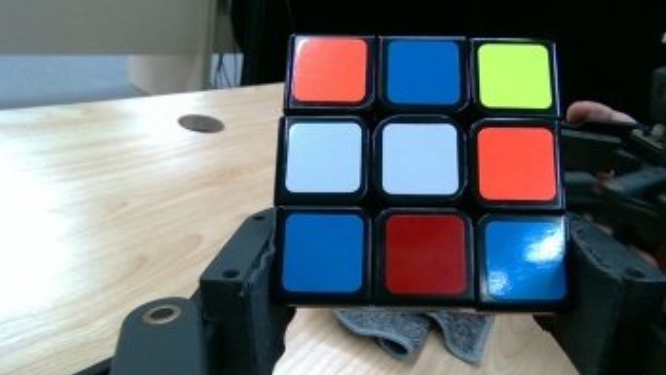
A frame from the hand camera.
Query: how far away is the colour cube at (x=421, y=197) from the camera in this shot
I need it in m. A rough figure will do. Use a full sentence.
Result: From where the picture was taken, the colour cube at (x=421, y=197) is about 0.09 m away.
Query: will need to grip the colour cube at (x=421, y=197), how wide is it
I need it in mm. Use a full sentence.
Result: The estimated width of the colour cube at (x=421, y=197) is 61 mm.
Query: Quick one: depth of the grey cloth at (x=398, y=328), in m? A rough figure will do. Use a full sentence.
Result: The distance between the lens and the grey cloth at (x=398, y=328) is 0.27 m.
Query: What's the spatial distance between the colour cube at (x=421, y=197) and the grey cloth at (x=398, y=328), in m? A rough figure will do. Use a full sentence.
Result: The grey cloth at (x=398, y=328) lies at a distance from the colour cube at (x=421, y=197) of about 0.19 m.
